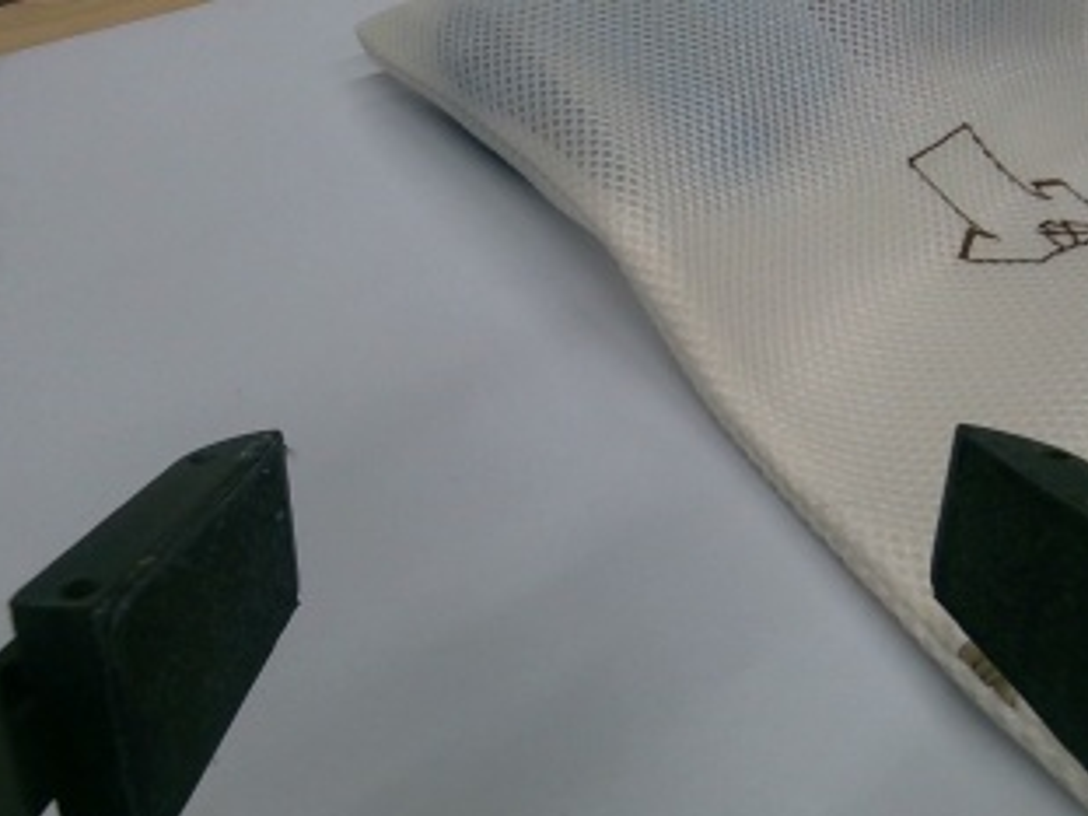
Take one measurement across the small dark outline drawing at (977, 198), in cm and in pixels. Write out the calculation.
Real size: about 5.9 cm
Endpoints: (911, 159), (1067, 251)
Size in pixels = sqrt((1067 - 911)^2 + (251 - 159)^2) = 181 px
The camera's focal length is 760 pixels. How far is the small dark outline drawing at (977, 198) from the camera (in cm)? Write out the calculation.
Depth = focal length * real size / size in pixels = 760 * 5.9 / 181 = 24.8 cm
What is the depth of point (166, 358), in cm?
22.1
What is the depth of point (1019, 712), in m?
0.16
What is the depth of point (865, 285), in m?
0.23
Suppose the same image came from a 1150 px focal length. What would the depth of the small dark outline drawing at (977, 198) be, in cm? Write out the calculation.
Depth = focal length * real size / size in pixels = 1150 * 5.9 / 181 = 37.5 cm
